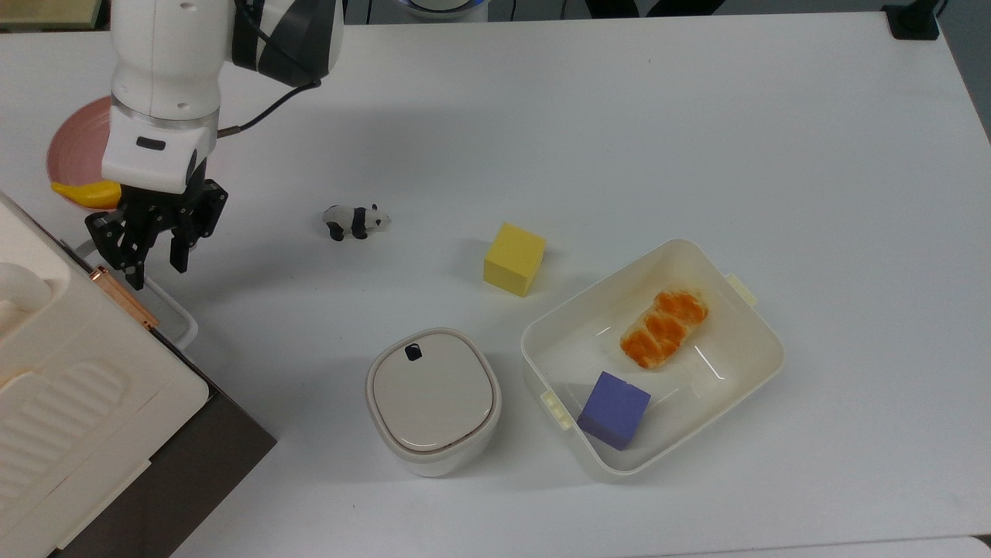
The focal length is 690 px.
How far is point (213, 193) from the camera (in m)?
0.724
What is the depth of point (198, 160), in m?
0.606
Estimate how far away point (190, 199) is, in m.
0.654
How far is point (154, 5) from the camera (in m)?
0.510
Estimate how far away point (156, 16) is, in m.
0.514
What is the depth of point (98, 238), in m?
0.654
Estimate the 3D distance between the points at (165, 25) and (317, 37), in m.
0.136
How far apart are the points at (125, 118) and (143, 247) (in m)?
0.153
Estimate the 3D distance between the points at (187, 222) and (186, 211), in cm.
1.9
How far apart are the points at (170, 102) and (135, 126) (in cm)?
3.7
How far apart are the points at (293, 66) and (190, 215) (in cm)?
19.1
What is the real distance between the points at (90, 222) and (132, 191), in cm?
5.3
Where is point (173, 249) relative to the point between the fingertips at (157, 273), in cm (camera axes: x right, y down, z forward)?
1.3, -2.7, 0.7
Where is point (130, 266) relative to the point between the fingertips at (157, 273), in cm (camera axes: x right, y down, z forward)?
-0.3, -0.7, -4.9
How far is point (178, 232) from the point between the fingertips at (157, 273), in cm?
5.2
